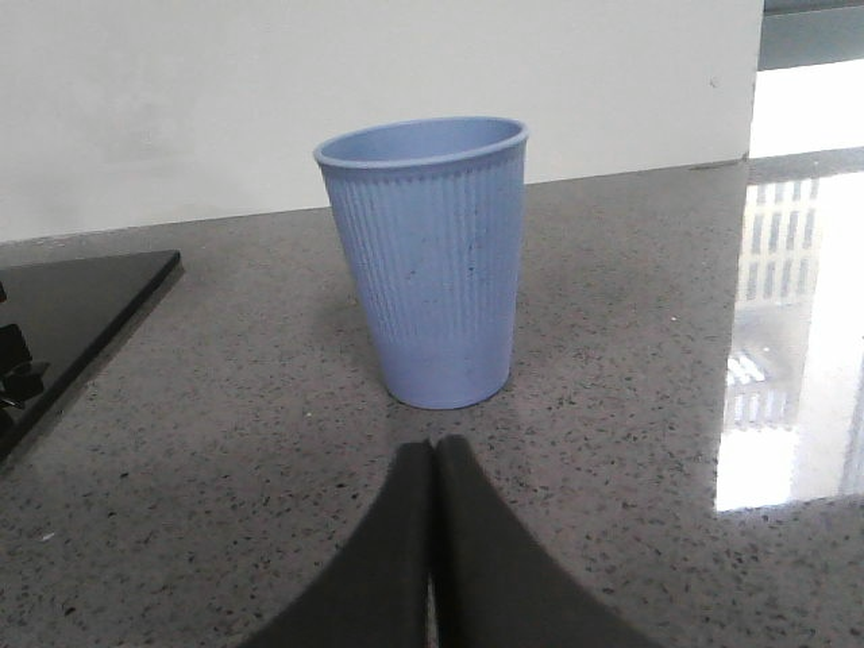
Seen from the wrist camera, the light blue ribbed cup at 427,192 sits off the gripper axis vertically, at 2.9 centimetres up.
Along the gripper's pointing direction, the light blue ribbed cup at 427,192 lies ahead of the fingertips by 12.6 centimetres.
